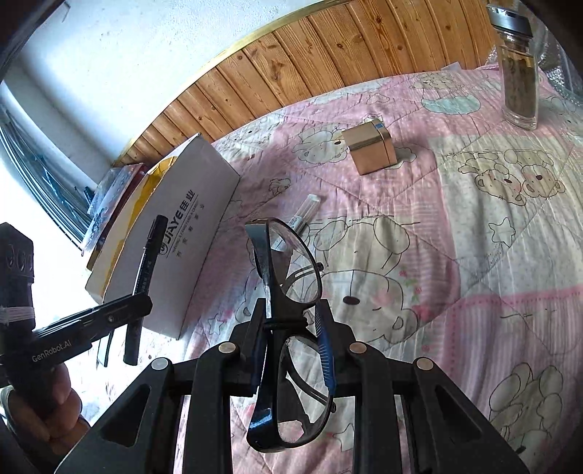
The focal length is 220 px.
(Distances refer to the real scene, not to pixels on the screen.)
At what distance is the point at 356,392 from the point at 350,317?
112mm

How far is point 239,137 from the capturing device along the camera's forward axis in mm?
550

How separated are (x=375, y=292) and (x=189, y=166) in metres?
0.30

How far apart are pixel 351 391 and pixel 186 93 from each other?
760mm

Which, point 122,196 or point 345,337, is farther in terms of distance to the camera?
point 122,196

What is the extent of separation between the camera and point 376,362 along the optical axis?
70 mm

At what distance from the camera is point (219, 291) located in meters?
0.27

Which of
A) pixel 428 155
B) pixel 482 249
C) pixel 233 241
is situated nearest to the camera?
pixel 482 249

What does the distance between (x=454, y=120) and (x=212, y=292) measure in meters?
0.42

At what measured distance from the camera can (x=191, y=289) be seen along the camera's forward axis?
29.6 cm

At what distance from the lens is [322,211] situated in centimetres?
25.4

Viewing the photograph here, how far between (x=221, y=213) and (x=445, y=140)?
35.4 cm

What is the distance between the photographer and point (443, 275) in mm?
149

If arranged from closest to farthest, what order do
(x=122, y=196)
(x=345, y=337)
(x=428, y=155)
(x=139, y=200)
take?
(x=345, y=337), (x=428, y=155), (x=139, y=200), (x=122, y=196)

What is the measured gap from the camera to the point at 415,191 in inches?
7.96

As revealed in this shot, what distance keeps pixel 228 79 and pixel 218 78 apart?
31 millimetres

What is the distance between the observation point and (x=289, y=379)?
0.10 meters

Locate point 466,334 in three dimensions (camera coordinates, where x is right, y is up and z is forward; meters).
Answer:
(0.128, -0.064, 0.116)

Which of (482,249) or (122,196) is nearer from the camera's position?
(482,249)

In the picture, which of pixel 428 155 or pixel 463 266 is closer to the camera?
pixel 463 266

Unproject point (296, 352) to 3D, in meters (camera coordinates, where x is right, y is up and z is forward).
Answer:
(0.004, -0.091, 0.178)

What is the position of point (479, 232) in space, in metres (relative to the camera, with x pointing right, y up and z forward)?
(0.166, 0.013, 0.145)

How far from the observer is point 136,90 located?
0.48 metres
